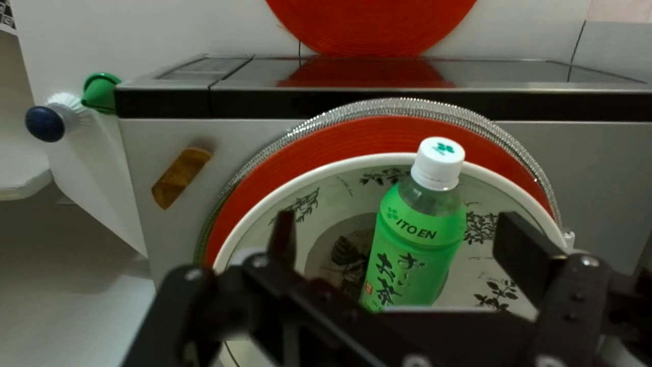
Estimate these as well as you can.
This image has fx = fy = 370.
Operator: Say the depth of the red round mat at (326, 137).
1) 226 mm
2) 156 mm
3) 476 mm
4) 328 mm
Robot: 4
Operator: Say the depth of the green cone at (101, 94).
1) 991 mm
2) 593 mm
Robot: 2
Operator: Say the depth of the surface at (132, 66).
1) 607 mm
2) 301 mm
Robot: 1
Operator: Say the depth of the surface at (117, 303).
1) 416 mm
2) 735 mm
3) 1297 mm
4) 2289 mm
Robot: 2
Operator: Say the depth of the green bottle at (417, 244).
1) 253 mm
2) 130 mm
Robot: 1
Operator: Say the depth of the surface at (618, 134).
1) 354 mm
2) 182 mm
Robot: 1
